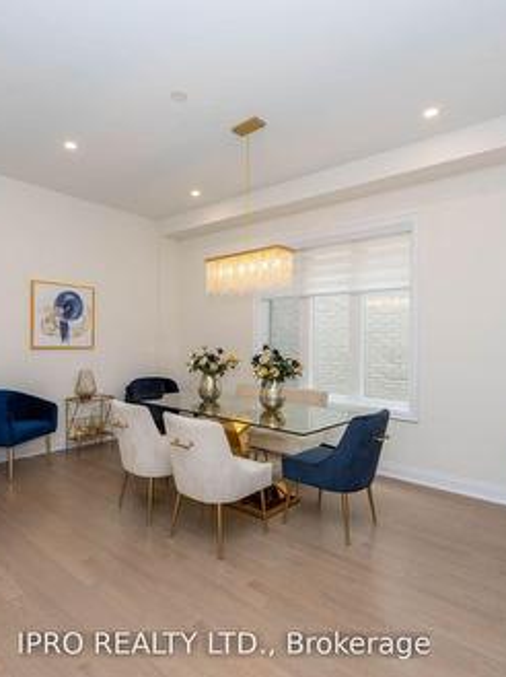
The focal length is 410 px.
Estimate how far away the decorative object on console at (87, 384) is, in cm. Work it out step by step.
Opposite edges: (85, 368), (85, 401)
Physical size ≈ 37.9 cm
Apparent size = 401 − 368 = 33 px
Depth = focal length × physical size / apparent size = 410 × 37.9 / 33 = 470.9 cm
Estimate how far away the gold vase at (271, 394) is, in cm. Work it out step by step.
Opposite edges: (271, 380), (271, 413)
Physical size ≈ 27.9 cm
Apparent size = 413 − 380 = 33 px
Depth = focal length × physical size / apparent size = 410 × 27.9 / 33 = 346.6 cm
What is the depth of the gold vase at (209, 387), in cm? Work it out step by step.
Opposite edges: (206, 373), (206, 404)
Physical size ≈ 28.2 cm
Apparent size = 404 − 373 = 31 px
Depth = focal length × physical size / apparent size = 410 × 28.2 / 31 = 373.0 cm
